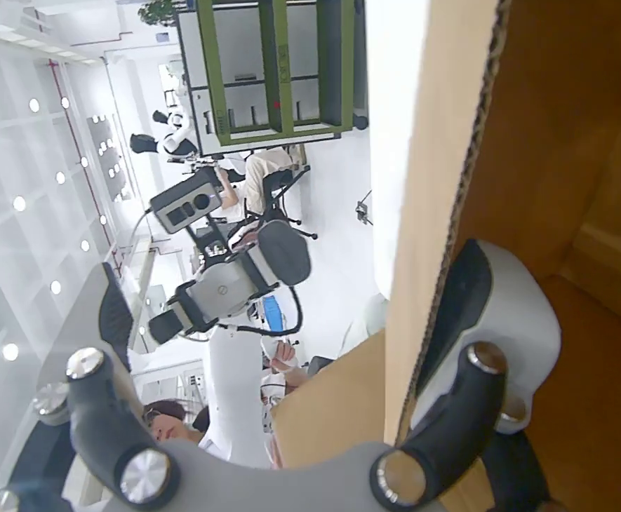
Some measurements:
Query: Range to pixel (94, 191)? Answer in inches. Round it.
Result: ~223 inches.
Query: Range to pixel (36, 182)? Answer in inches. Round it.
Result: ~181 inches.
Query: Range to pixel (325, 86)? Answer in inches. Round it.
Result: ~64 inches.
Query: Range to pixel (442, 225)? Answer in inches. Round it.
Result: ~3 inches.
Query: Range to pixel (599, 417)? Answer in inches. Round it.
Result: ~7 inches.
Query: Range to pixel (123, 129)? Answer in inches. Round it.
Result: ~214 inches.
